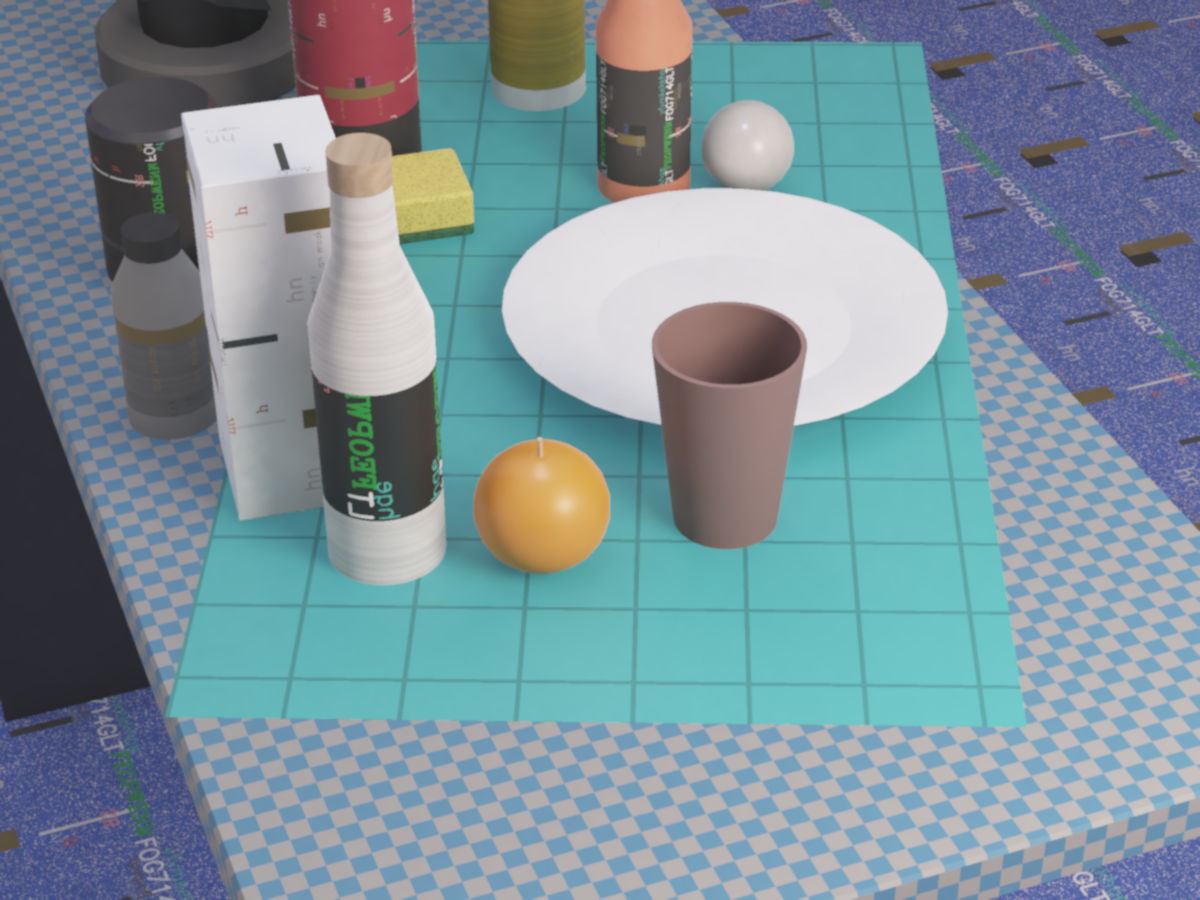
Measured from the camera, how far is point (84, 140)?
1667 mm

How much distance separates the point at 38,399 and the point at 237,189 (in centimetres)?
119.1

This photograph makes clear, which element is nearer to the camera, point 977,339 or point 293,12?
point 977,339

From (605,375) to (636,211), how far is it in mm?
165

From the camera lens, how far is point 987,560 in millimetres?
1311

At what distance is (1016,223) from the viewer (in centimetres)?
330.5

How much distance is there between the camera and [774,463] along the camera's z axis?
1.293 meters

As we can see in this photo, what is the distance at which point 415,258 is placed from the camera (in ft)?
5.078

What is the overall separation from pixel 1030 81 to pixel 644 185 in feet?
7.004

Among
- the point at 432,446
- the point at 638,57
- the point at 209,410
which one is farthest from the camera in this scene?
the point at 638,57

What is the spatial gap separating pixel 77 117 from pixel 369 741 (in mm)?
642

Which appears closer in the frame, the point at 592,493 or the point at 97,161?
the point at 592,493

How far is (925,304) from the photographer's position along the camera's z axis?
57.97 inches

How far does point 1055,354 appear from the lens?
306.5 centimetres

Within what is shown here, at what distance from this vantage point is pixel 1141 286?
318.3 centimetres

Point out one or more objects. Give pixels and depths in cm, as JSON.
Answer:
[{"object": "cup", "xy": [727, 423], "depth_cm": 126.3}, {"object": "box", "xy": [262, 288], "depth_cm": 126.6}]

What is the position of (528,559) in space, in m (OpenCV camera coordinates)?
(-0.035, 0.054, 1.277)

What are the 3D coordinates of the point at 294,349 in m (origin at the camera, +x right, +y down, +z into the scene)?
(-0.151, -0.050, 1.291)
